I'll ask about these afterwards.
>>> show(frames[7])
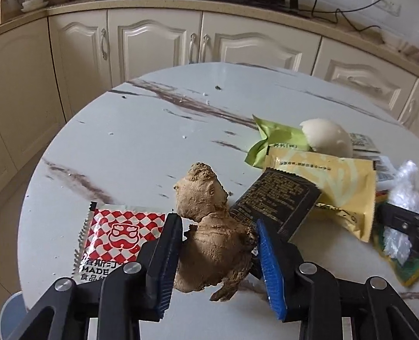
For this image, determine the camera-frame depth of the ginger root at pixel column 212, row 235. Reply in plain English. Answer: The ginger root at pixel column 212, row 235 has a depth from the camera of 10.9 cm.
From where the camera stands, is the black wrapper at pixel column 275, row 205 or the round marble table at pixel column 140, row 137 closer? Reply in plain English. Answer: Looking at the black wrapper at pixel column 275, row 205 and the round marble table at pixel column 140, row 137, what sits nearer the lens is the black wrapper.
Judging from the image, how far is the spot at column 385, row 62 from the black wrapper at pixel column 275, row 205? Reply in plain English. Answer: The straight-line distance between the spot at column 385, row 62 and the black wrapper at pixel column 275, row 205 is 67.5 cm.
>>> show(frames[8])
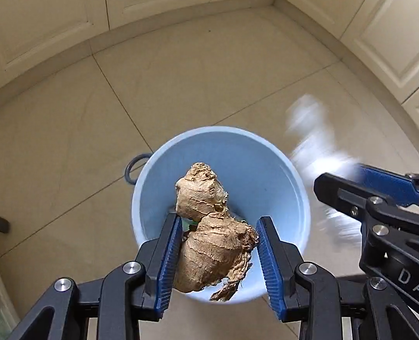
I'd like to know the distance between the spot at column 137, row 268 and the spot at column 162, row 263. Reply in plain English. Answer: The distance from the spot at column 137, row 268 to the spot at column 162, row 263 is 0.9 cm.
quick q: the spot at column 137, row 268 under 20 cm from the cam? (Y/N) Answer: Y
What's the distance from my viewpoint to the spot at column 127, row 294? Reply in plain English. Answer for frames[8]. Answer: Judging by eye, the spot at column 127, row 294 is 6.2 cm from the camera.
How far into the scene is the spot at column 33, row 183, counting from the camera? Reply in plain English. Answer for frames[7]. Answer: The spot at column 33, row 183 is at a depth of 23.1 cm.
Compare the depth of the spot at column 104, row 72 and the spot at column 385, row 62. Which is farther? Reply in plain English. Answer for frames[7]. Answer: Between the spot at column 385, row 62 and the spot at column 104, row 72, the one that lies farther from the camera is the spot at column 104, row 72.
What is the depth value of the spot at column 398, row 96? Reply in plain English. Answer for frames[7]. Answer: The spot at column 398, row 96 lies at roughly 60.0 cm from the camera.
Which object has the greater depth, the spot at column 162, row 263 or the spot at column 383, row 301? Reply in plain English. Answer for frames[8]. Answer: Of the two, the spot at column 162, row 263 and the spot at column 383, row 301, the farther is the spot at column 162, row 263.
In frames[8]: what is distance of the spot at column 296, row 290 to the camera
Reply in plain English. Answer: The depth at the spot at column 296, row 290 is 6.6 cm.
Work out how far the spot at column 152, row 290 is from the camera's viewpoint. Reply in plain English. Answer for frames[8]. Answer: The camera sees the spot at column 152, row 290 at a depth of 6.7 cm.
